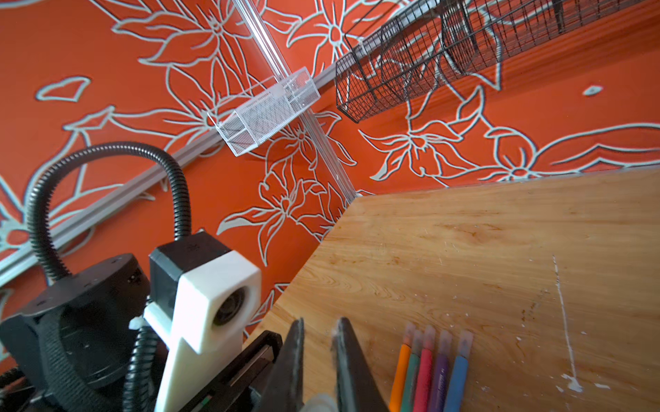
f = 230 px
From the viewpoint of this photo, the counter @ (x=501, y=249) is 42.3 centimetres away.
The z-distance from the camera to the spot at pixel (x=254, y=248) is 66.5 centimetres.
The distance from the camera to the spot at pixel (x=138, y=28) is 50.3 centimetres.
From where the picture was taken, the spot at pixel (x=521, y=282) is about 36.7 centimetres away.
